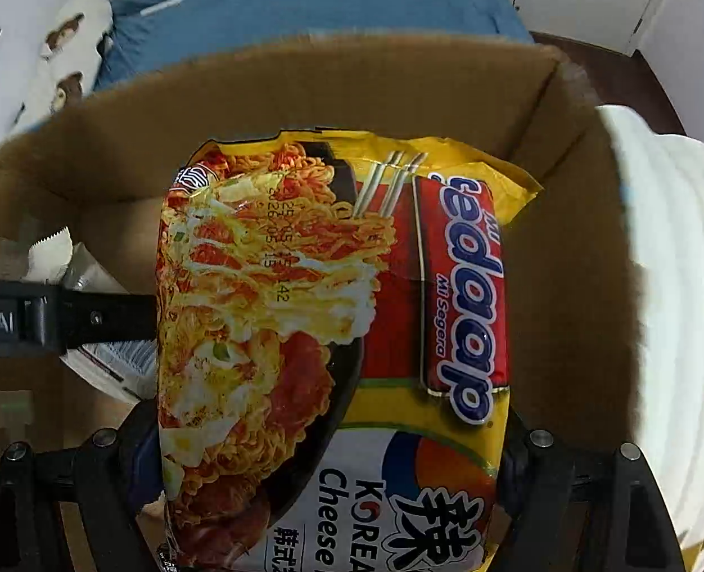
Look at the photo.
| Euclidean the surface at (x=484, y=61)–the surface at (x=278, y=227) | 0.12 m |
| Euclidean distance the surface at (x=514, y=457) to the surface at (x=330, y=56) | 0.16 m |
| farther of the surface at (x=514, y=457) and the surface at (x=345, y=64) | The surface at (x=345, y=64) |
